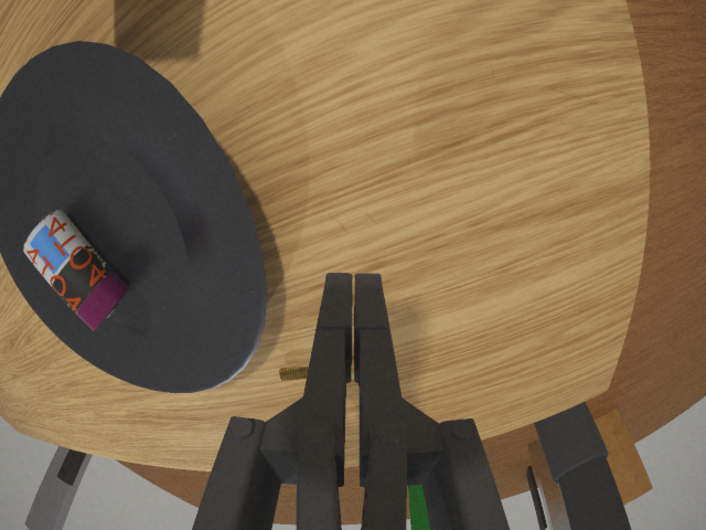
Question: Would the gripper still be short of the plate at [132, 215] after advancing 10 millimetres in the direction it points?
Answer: yes

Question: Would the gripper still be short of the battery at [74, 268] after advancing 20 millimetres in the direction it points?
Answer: no

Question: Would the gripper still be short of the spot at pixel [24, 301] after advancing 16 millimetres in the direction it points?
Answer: yes

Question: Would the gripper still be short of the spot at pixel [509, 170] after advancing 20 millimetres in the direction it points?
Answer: yes

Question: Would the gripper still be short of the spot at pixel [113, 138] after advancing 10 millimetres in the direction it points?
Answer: yes

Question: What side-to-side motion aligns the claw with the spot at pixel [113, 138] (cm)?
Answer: left 10.7 centimetres

